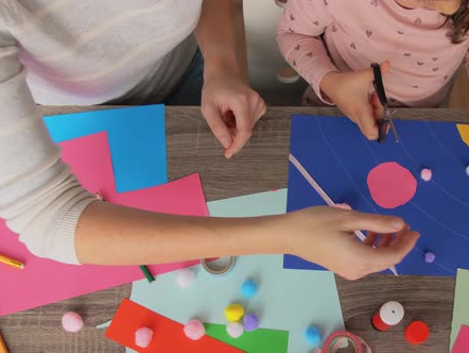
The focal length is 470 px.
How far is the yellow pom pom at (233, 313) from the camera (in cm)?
67.4
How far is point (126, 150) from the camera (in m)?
0.771
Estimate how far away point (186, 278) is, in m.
0.696
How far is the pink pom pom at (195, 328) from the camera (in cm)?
66.7
